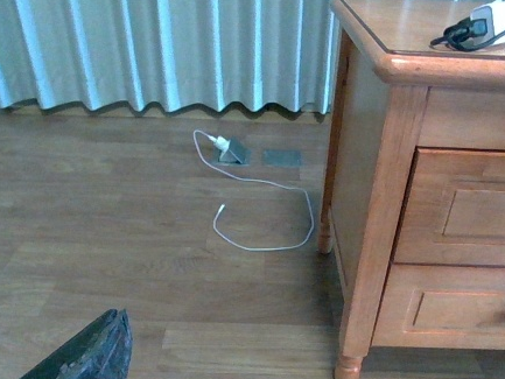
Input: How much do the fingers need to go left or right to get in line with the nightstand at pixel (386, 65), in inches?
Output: For the nightstand at pixel (386, 65): 3.9 inches to the right.
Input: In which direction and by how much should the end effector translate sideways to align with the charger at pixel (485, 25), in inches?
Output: Maybe 7.6 inches to the right.
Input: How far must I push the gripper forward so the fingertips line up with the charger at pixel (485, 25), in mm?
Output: That'd be 388 millimetres.
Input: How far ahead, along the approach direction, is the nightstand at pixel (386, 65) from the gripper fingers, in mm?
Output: About 362 millimetres along the axis.
